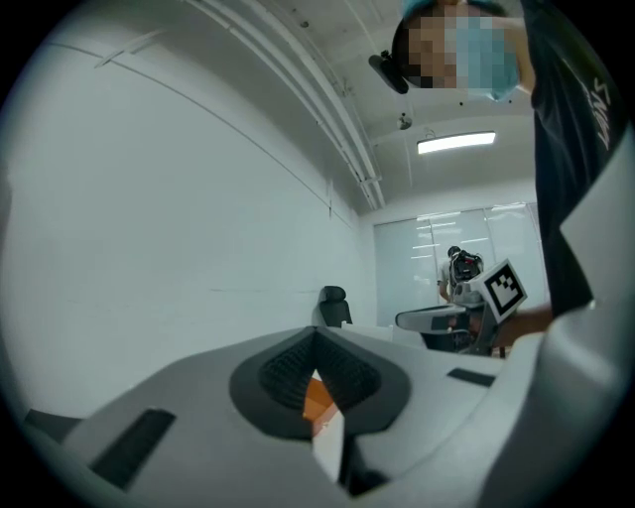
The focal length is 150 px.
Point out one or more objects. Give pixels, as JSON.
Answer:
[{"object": "orange box", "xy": [317, 398]}]

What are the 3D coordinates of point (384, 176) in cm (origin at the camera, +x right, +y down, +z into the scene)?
(153.8, -175.9, 296.7)

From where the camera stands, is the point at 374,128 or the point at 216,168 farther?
the point at 374,128

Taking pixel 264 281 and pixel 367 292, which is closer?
pixel 264 281

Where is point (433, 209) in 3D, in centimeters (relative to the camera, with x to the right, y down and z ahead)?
(220.9, -84.3, 234.6)

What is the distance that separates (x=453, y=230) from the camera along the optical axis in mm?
2103

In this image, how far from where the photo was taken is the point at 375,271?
2.706m

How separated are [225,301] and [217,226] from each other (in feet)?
1.325

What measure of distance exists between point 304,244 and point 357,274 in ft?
4.936

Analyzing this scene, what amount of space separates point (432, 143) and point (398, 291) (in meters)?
2.346

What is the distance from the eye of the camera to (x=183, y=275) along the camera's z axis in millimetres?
554

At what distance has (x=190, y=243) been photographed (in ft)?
1.965

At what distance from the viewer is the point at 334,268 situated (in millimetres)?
1836

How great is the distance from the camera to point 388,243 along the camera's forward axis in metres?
2.706

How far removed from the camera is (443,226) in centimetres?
222.3

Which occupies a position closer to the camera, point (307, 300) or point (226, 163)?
point (226, 163)

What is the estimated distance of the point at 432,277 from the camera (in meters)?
2.183

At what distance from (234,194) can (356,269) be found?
2.167 m
